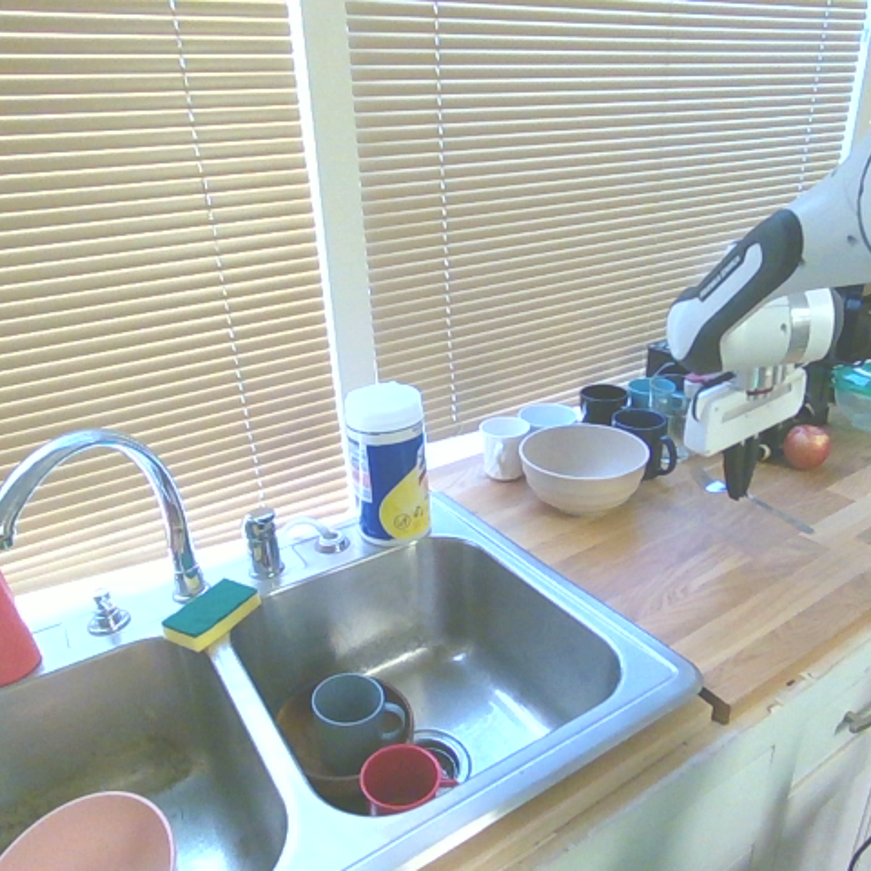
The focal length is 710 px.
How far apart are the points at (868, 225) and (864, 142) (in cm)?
6.0
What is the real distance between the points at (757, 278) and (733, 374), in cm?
26.2
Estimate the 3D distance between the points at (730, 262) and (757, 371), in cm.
23.5
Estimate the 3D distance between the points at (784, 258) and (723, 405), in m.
0.304
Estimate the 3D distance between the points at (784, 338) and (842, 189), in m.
0.217
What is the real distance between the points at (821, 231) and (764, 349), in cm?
19.6
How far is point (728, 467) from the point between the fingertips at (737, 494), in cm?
4.9
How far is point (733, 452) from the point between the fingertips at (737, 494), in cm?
7.7
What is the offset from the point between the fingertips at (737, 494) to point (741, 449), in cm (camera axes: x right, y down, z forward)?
-1.6, -6.3, -4.6
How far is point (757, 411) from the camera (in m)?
0.912
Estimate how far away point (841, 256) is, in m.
0.571
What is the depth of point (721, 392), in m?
0.873
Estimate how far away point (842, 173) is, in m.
0.560
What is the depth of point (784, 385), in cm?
92.8
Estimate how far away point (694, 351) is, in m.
0.756
